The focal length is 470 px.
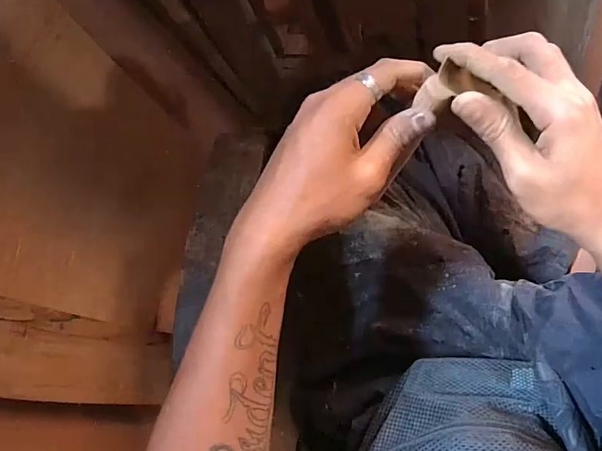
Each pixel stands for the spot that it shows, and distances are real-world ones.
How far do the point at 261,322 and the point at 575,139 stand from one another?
217 millimetres

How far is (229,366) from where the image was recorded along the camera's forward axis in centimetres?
28.4

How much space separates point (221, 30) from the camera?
79.9 cm

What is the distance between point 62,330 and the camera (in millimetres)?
464

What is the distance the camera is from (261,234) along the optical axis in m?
0.281

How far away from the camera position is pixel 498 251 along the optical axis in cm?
52.8

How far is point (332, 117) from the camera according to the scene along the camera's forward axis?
10.90 inches

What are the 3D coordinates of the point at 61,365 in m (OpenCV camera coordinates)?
(-0.277, 0.154, 0.462)

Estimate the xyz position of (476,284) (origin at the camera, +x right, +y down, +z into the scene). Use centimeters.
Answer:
(15.9, 5.6, 40.6)

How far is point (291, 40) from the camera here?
1.054 m

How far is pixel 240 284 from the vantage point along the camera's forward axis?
281mm

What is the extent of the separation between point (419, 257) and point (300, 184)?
0.665ft

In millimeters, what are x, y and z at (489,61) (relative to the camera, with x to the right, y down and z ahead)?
(107, -97, 248)

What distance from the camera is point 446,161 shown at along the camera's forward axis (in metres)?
0.511
